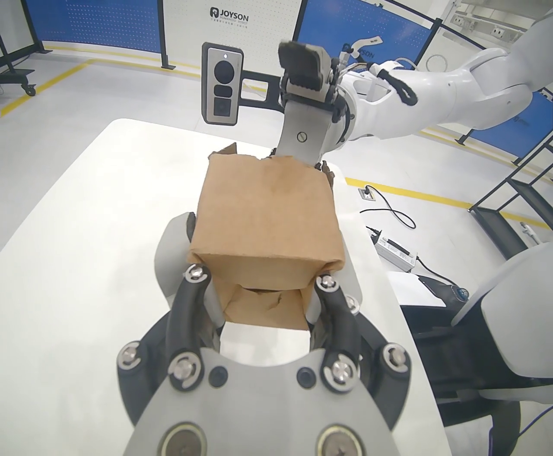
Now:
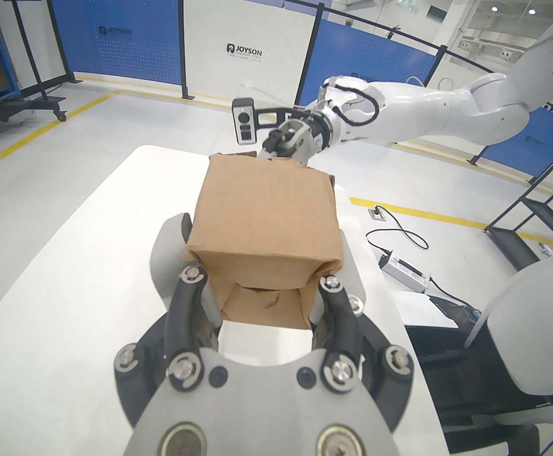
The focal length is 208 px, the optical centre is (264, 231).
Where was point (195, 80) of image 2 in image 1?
[176, 47]
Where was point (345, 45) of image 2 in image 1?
[338, 13]
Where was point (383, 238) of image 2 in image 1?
[373, 218]
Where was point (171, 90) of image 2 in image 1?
[150, 58]
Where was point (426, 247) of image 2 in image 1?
[413, 226]
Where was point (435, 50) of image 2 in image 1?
[430, 23]
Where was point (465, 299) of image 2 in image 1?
[450, 277]
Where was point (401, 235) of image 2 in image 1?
[390, 214]
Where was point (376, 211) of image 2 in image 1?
[367, 191]
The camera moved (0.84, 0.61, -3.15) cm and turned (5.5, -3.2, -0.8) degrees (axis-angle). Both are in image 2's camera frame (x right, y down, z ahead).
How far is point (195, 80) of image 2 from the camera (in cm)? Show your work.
Match in image 1: (176, 47)
Lens distortion: too large to triangulate
Depth ~ 252.2 cm
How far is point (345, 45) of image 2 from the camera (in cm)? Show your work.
Match in image 1: (338, 13)
Lens distortion: too large to triangulate
Depth ~ 218.5 cm
